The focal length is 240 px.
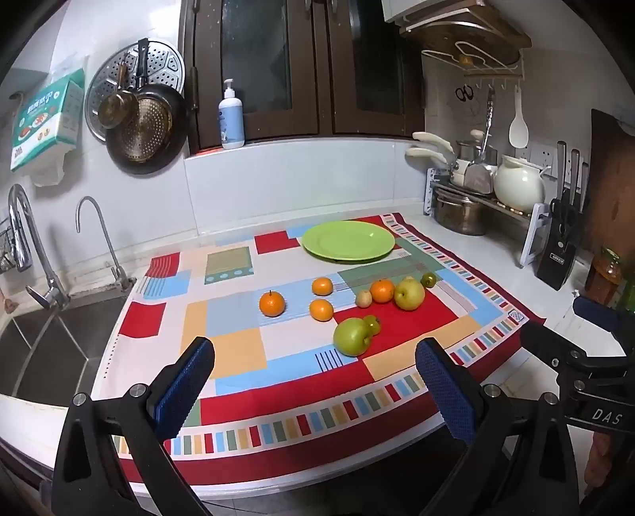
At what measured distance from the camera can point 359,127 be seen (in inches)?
25.58

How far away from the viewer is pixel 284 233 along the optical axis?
2.079ft

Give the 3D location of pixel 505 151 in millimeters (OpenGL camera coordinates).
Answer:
(625, 387, -544)

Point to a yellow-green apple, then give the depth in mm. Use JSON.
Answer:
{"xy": [410, 294], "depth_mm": 350}

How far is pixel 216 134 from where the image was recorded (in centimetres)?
54.2

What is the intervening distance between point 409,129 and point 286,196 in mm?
500

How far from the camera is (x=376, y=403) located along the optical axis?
0.238 meters

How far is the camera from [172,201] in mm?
529

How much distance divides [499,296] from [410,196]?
18.87 inches

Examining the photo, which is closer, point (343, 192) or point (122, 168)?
point (122, 168)

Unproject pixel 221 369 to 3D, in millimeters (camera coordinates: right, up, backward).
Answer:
(-124, -133, -287)

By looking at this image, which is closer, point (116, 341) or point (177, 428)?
point (177, 428)

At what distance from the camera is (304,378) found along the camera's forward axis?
277 mm

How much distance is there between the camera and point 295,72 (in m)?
0.516

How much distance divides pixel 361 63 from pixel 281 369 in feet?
2.719

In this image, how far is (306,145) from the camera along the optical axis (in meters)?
0.574

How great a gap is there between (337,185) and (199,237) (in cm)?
40.3

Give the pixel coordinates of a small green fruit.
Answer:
[372,324]

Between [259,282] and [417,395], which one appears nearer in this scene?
[417,395]
